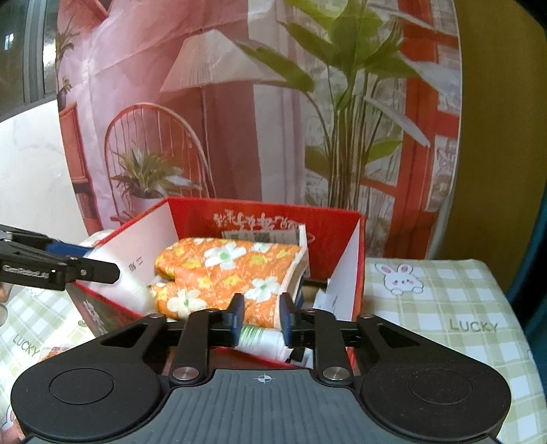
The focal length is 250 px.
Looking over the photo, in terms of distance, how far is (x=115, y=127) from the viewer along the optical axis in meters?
0.576

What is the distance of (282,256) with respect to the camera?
292 mm

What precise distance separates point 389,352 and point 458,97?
1.517 feet

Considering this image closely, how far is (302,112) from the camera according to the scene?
0.430 meters

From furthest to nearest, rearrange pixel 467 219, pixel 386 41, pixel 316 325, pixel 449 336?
pixel 467 219
pixel 386 41
pixel 449 336
pixel 316 325

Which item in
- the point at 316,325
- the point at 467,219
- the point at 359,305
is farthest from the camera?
the point at 467,219

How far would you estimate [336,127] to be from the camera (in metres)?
0.425

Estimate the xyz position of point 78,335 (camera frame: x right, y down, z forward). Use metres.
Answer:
(-0.282, 0.148, 0.295)

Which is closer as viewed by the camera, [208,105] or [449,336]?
[449,336]

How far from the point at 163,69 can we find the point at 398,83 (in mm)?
483

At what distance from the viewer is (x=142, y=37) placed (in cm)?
42.3

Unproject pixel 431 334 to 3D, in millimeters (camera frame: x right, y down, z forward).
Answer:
(222, 126, 265)

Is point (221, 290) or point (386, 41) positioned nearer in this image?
point (221, 290)

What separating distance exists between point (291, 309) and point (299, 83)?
1.417ft

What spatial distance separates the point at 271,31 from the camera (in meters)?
0.350

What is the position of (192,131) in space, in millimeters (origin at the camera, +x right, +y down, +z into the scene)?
(-151, -231, 501)

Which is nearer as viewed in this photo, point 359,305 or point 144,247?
point 359,305

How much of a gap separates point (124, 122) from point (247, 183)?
38.3 centimetres

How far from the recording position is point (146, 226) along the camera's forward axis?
358 mm

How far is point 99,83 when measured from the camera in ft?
1.751

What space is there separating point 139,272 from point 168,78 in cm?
41.9

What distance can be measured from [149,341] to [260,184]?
0.494 meters

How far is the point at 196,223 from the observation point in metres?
0.399
